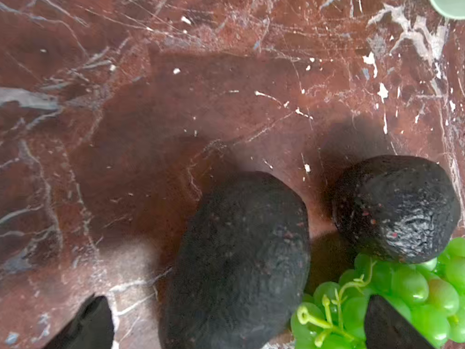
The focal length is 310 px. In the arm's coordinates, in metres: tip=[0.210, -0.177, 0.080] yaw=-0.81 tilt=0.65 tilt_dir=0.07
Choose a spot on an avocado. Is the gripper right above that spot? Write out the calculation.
Avocado: pixel (241, 271)
Where the gripper would land: (198, 274)
Gap right in the picture ≈ 0.014 m
Gap up in the picture ≈ 0.002 m
Picture right, in the arm's axes = (cos(yaw), sin(yaw)) = (cos(-0.81), sin(-0.81)) = (0.689, -0.724)
Picture up, in the arm's axes = (-sin(yaw), cos(yaw)) = (0.724, 0.689)
Move = gap right * picture right + gap up * picture up = 0.014 * (0.689, -0.724) + 0.002 * (0.724, 0.689) = (0.011, -0.009) m
New position = tip + move = (0.210, -0.177) + (0.011, -0.009) = (0.221, -0.186) m
Distance to move = sqrt(0.011^2 + (-0.009)^2) = 0.014 m
Lined up (within 0.02 m)? 0.014 < 0.02, so yes
